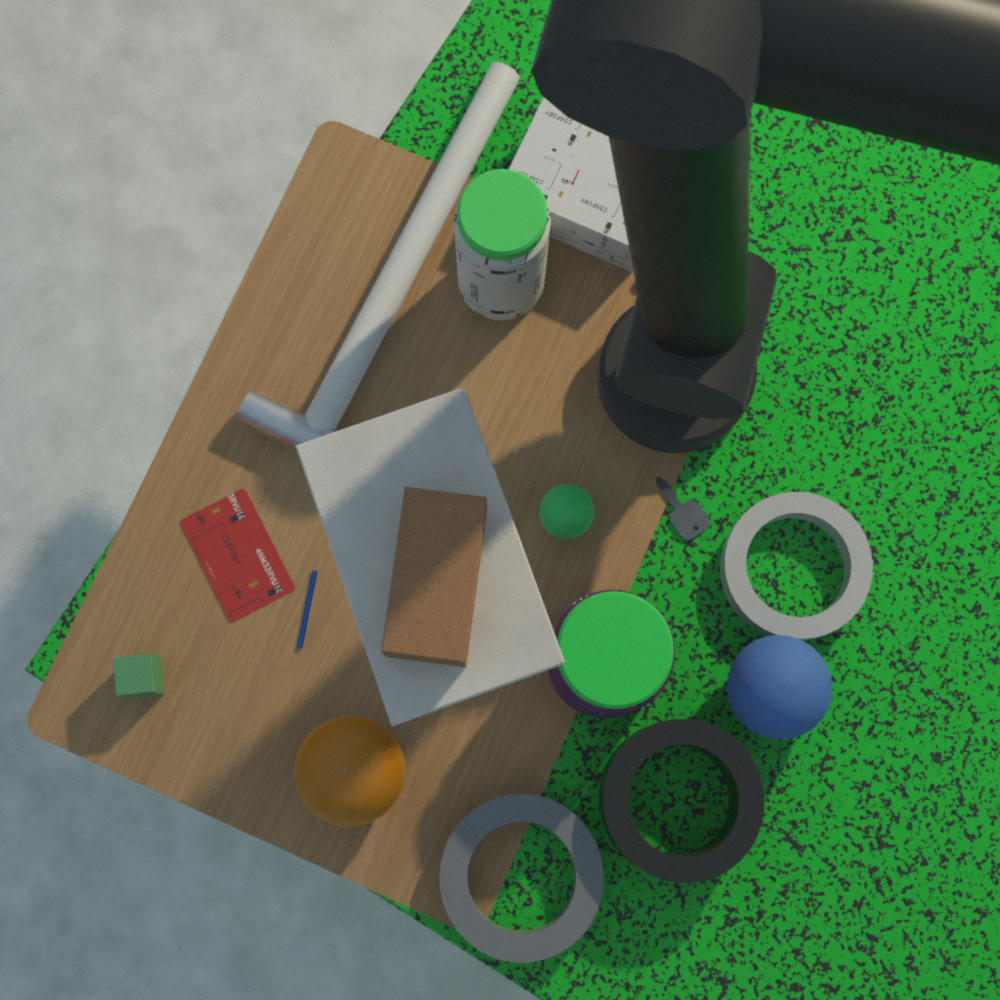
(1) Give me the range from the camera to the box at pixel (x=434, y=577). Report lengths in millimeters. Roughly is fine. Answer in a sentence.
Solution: The distance from the camera to the box at pixel (x=434, y=577) is 821 mm.
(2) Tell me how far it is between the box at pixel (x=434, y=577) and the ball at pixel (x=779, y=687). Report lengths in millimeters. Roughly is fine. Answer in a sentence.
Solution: A string stretched from the box at pixel (x=434, y=577) to the ball at pixel (x=779, y=687) would measure 325 mm.
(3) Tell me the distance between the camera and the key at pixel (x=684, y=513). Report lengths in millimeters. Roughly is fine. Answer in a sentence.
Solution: Measured from the camera, the key at pixel (x=684, y=513) is 1131 mm away.
